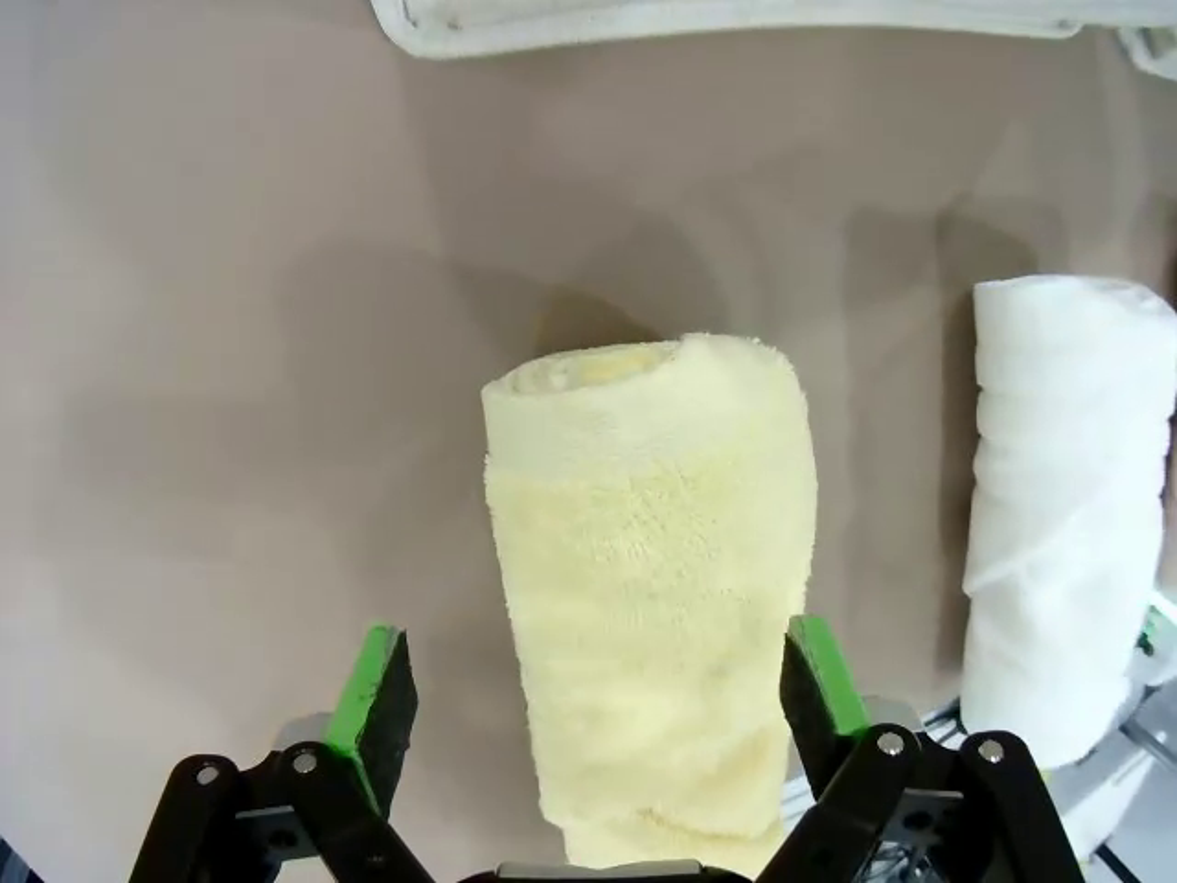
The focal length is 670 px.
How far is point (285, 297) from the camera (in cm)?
16.4
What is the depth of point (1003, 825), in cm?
6.7
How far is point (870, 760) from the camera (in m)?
0.085
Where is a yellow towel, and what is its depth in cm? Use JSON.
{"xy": [651, 479], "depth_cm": 14.4}
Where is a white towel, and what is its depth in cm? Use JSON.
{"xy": [1076, 354], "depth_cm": 16.8}
